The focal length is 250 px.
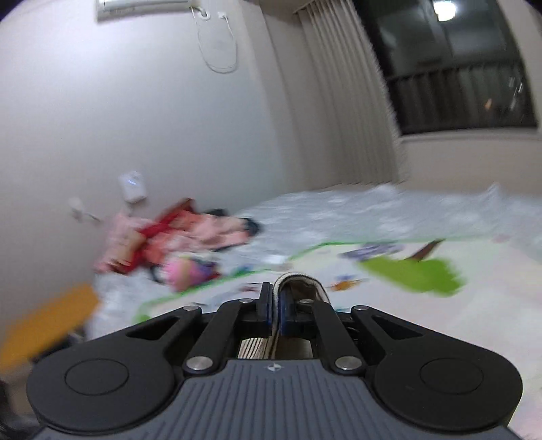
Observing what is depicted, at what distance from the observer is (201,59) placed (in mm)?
1491

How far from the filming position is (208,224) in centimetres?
105.5

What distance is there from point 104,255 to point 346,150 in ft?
7.037

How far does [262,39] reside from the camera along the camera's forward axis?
5.710 feet

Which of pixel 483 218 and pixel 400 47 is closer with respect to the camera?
pixel 483 218

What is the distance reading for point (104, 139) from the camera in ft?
3.964

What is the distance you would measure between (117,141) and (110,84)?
404mm

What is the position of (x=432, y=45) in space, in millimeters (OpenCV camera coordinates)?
(1278, -1478, 1303)

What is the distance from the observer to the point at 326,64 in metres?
1.948

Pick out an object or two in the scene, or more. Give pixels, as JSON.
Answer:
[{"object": "striped fabric", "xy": [298, 281]}]

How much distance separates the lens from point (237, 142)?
1.736m

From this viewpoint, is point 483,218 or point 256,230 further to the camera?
point 256,230

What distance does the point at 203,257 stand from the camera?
0.765 m

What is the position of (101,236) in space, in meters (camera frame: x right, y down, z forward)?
(-1.040, 0.043, 1.268)

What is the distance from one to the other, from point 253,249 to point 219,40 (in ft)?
5.655

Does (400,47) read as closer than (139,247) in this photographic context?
No

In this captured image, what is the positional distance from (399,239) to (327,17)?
223.9 cm

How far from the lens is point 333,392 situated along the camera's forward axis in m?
0.047
